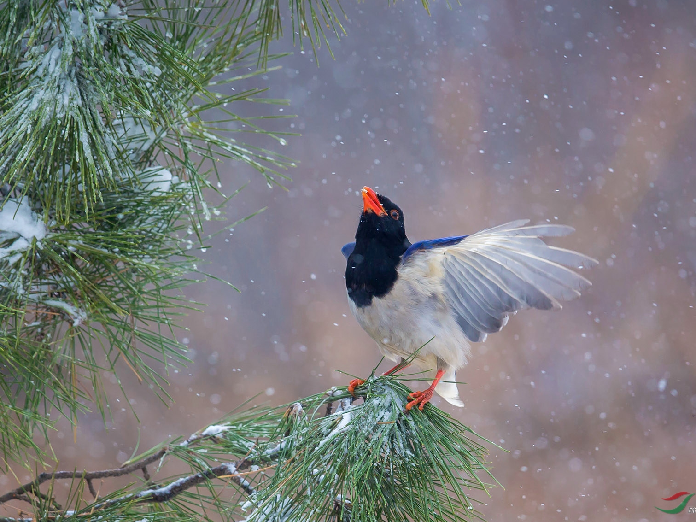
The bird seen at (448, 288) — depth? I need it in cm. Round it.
85 cm
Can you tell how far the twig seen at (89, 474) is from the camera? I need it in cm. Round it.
79 cm
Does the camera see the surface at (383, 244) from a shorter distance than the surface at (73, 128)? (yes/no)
no
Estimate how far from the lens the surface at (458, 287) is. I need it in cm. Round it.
84 cm
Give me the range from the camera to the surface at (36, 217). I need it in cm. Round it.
74 cm
